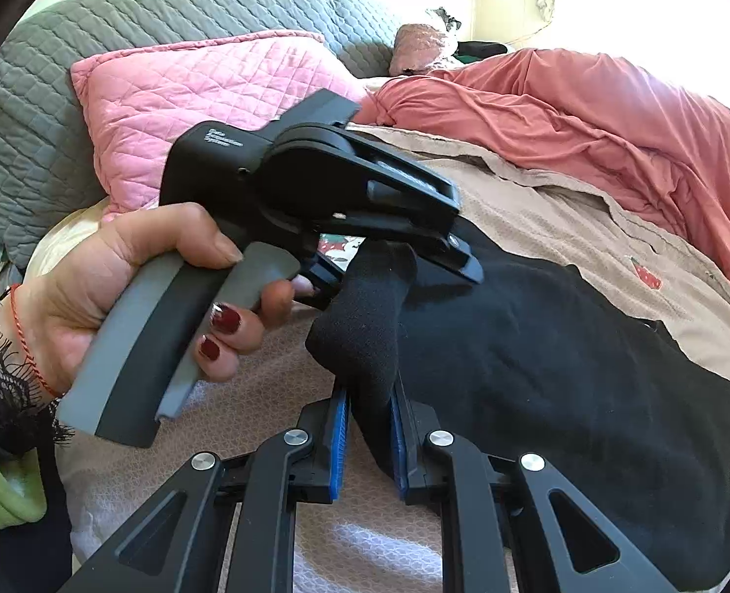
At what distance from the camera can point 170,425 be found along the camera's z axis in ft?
0.458

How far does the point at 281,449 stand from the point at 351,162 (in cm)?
9.6

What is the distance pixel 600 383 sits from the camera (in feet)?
0.471

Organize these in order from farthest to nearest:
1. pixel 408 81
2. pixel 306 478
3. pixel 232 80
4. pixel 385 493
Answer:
1. pixel 408 81
2. pixel 232 80
3. pixel 385 493
4. pixel 306 478

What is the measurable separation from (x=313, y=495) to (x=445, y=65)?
1257 millimetres

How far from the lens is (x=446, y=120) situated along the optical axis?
49.9 cm

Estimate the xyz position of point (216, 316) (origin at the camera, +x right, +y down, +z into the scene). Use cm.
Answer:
(-5.3, 0.7, 9.9)

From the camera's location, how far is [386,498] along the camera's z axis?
12.1 centimetres

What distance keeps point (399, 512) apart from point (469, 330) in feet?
0.356

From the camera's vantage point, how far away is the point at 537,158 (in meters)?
0.417

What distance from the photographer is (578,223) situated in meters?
0.338

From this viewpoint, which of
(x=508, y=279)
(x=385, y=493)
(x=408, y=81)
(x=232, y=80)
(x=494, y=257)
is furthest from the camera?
(x=408, y=81)

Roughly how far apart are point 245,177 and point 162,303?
0.055 meters

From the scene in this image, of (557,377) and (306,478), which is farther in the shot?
(557,377)

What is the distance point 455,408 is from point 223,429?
0.415 feet

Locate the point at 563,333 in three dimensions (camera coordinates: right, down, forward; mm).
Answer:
(133, 24, 169)

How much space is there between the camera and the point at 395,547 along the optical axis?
0.101 meters

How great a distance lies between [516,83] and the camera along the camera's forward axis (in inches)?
18.19

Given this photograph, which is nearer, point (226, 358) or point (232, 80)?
point (226, 358)

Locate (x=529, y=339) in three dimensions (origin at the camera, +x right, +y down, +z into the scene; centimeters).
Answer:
(10.1, 2.6, 16.5)

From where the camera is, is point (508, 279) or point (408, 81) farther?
point (408, 81)

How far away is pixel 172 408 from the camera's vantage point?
0.083 m

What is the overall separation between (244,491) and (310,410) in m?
0.036
